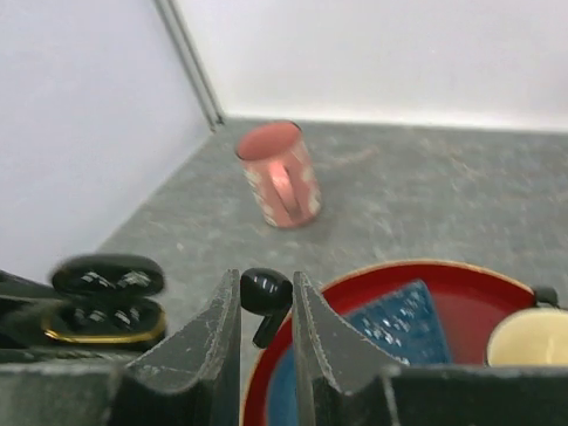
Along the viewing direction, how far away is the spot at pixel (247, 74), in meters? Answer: 0.868 m
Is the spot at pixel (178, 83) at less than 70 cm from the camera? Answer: nope
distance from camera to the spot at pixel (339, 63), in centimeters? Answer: 75.0 cm
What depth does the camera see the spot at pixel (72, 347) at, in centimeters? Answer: 20.4 cm
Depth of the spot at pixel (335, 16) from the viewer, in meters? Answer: 0.699 m
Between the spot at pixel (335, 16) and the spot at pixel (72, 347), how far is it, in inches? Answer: 25.0 in
